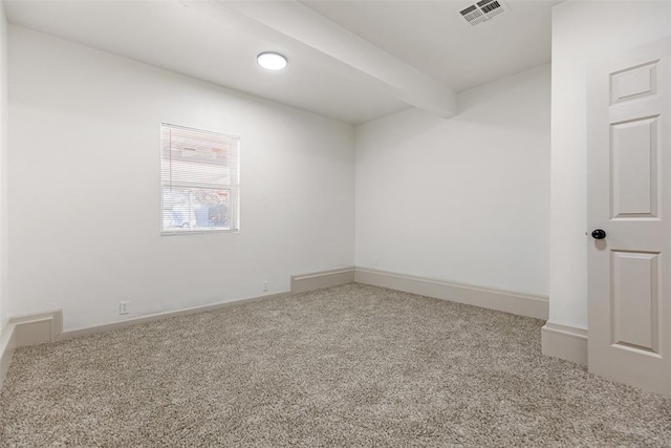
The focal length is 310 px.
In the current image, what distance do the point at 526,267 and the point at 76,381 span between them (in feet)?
13.9

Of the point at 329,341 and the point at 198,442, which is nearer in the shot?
the point at 198,442

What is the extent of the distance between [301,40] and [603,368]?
3.24 meters

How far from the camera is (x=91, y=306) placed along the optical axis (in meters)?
3.00

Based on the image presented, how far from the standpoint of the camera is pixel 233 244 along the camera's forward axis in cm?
398

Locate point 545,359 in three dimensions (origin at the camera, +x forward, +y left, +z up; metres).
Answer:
(2.38, -1.62, -1.04)

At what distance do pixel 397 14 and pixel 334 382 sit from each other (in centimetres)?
291

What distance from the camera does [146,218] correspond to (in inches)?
131

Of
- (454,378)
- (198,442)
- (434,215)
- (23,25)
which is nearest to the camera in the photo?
(198,442)

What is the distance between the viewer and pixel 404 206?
15.7 feet

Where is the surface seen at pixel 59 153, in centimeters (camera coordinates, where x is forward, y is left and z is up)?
(284, 254, 65)

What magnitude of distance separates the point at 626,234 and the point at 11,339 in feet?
14.9

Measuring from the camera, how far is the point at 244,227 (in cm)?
410

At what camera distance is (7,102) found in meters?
2.61

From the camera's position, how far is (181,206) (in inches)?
142

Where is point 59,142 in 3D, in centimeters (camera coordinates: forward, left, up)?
(284, 254, 75)

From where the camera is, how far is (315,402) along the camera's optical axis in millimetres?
1827

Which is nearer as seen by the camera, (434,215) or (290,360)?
(290,360)

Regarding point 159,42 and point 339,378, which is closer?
point 339,378

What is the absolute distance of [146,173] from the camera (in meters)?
3.32

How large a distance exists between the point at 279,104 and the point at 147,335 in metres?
3.30

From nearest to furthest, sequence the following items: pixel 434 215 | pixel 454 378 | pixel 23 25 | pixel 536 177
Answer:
pixel 454 378 → pixel 23 25 → pixel 536 177 → pixel 434 215

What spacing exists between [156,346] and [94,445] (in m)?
1.23
